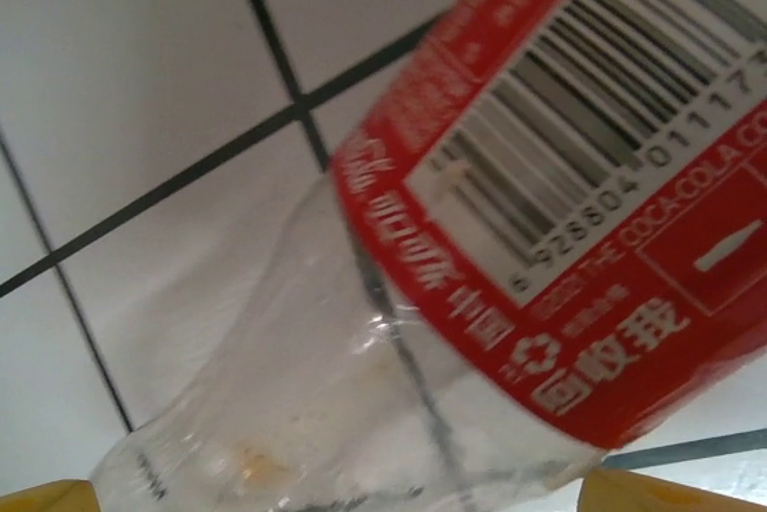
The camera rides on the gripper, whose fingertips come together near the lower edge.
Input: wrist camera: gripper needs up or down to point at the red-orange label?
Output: up
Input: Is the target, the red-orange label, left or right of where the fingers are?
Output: right
